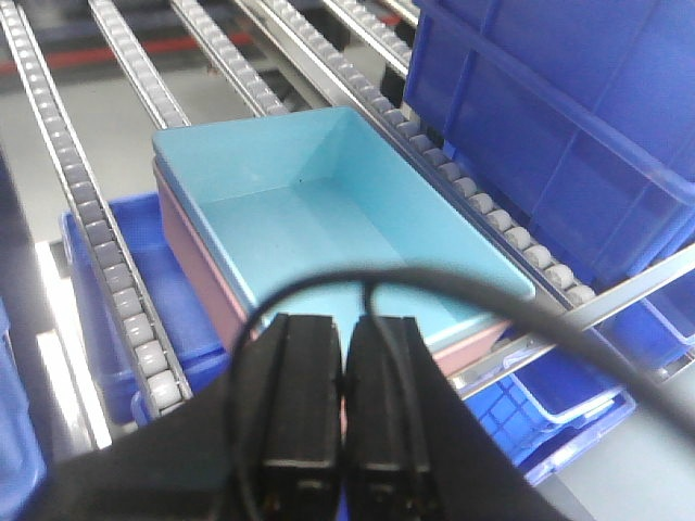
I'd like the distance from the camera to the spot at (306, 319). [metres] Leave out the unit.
0.11

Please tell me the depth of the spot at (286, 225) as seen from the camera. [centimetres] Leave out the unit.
60

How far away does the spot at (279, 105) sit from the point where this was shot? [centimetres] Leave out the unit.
79

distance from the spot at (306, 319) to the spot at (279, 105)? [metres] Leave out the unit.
0.72

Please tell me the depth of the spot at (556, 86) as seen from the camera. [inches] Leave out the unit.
23

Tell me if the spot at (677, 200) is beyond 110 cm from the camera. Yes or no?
no

